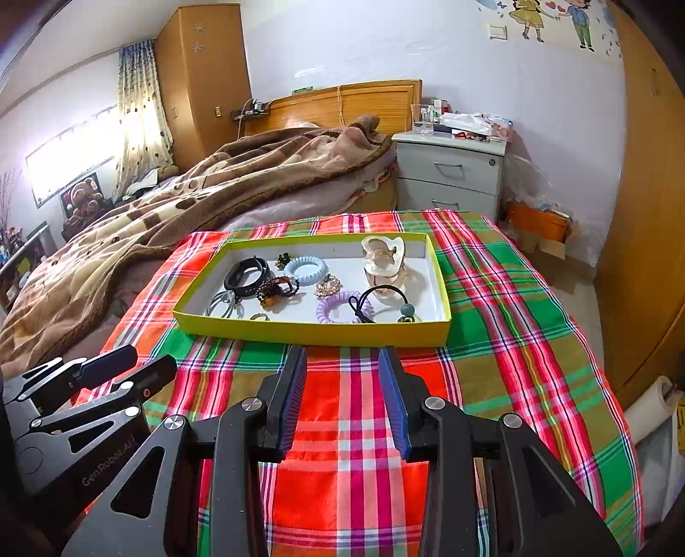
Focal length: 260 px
When pixel <349, 434> and the yellow-green tray at <308, 332> are compared by distance to the camera, the closer is pixel <349, 434>.
Relative to the camera, pixel <277, 115> sits at a depth of 155 centimeters.
Pixel <526, 412> and pixel <277, 115> are 201 centimeters apart.
